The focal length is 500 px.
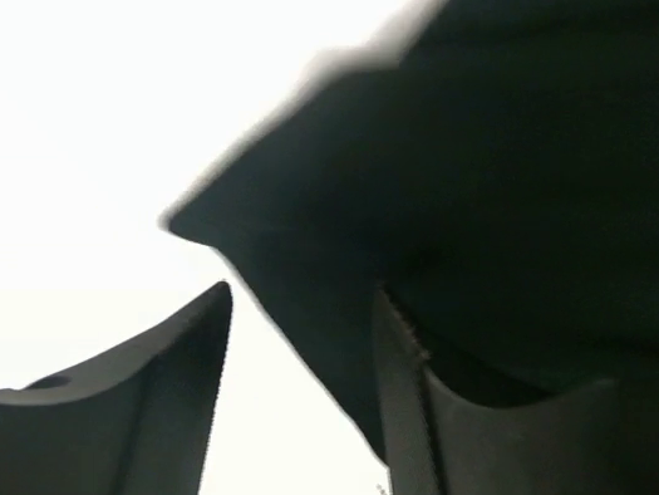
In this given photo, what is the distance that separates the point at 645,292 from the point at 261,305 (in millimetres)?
124

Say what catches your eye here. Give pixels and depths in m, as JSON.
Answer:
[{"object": "shorts", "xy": [332, 245], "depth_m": 0.160}]

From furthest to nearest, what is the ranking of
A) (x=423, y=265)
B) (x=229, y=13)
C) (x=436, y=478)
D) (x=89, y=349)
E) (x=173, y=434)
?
(x=89, y=349) > (x=423, y=265) > (x=229, y=13) > (x=173, y=434) > (x=436, y=478)

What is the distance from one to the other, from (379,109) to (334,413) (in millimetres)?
124

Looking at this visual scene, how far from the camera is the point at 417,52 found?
129mm

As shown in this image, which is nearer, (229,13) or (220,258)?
(229,13)

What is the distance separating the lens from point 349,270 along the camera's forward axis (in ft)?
0.538

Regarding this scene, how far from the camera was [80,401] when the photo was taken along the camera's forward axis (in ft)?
0.197

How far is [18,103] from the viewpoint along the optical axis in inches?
6.17

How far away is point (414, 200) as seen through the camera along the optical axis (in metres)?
0.148

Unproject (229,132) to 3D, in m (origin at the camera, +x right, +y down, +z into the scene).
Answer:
(-0.031, -0.035, 0.150)

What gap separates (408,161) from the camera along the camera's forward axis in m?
0.143

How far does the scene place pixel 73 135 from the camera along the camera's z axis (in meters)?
0.159

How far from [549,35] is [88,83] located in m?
0.132

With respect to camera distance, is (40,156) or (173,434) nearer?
(173,434)

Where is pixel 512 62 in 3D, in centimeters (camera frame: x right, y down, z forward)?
(4.7, -4.7, 12.5)

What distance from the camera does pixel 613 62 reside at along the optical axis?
4.77 inches
